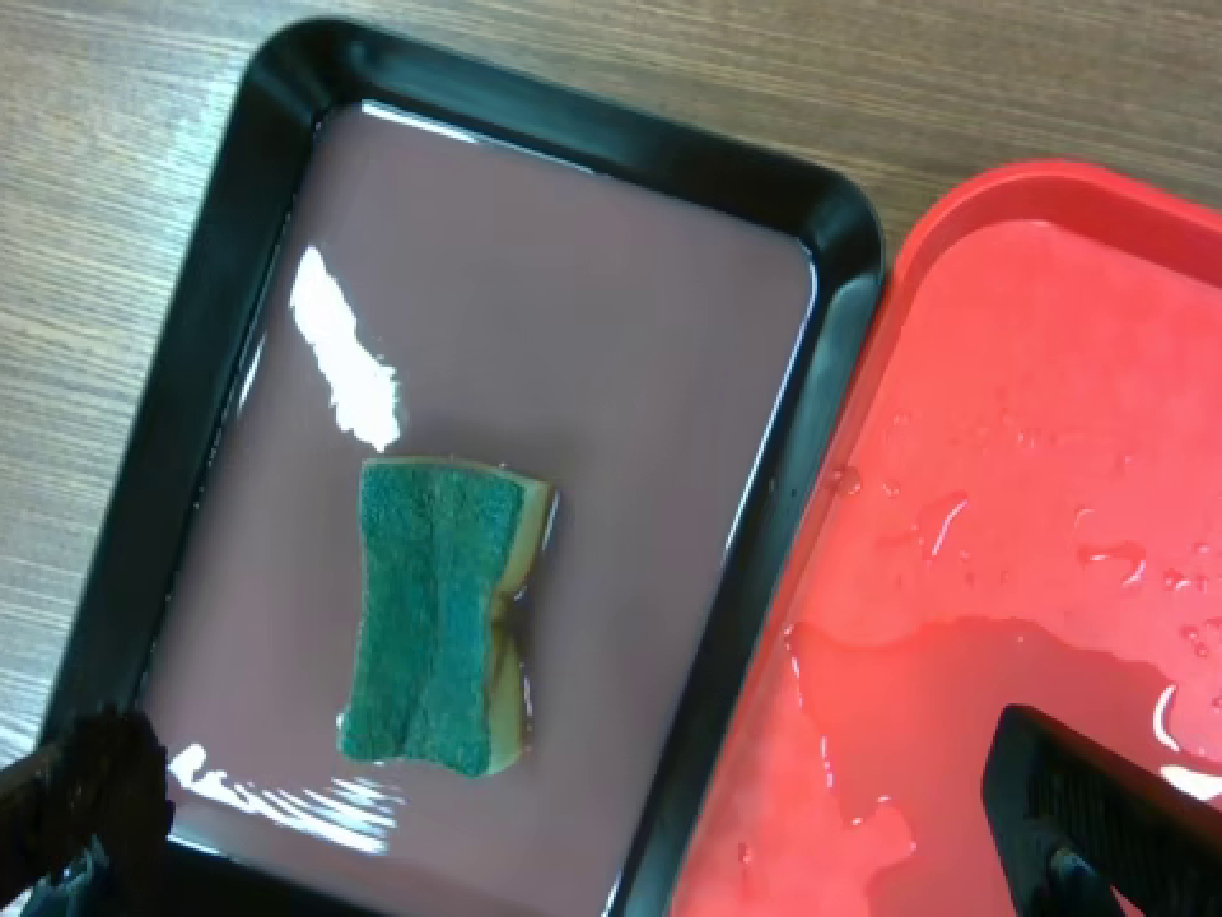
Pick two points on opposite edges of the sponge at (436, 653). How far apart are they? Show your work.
Actual size ≈ 8.9 cm
Edge pixels: (424, 759), (460, 461)
Size in the image = √((460 − 424)² + (759 − 461)²) = 300 px
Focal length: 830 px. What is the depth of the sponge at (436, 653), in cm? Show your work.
Distance = focal length × actual size / size in the image = 830 × 8.9 / 300 = 24.6 cm
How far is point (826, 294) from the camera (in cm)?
26.0
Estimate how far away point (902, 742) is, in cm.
26.6
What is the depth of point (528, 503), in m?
0.243
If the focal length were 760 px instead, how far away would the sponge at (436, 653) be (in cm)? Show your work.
Distance = focal length × actual size / size in the image = 760 × 8.9 / 300 = 22.5 cm
